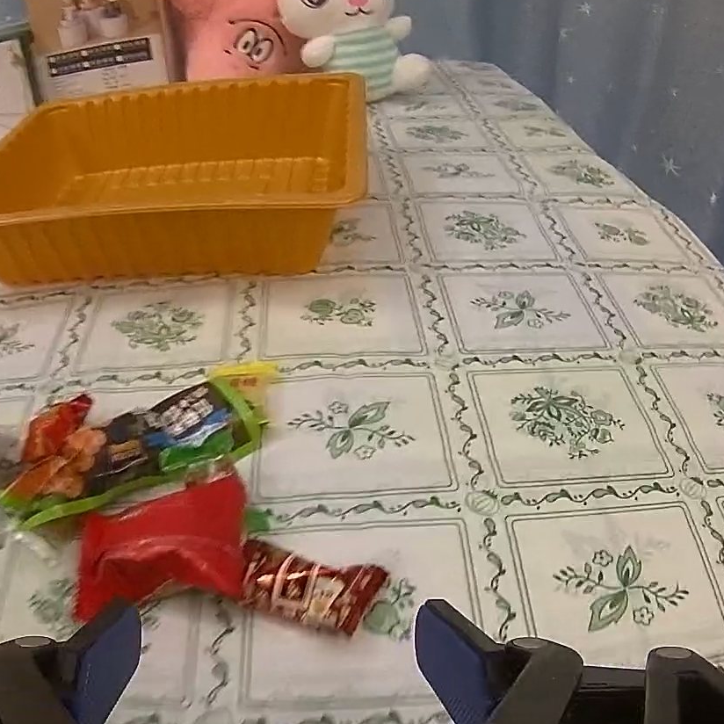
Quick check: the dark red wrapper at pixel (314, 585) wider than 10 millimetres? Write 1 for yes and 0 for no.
1
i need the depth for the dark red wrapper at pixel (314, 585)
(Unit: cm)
21.7 centimetres.
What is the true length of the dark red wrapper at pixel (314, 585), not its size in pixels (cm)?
4.6 centimetres.
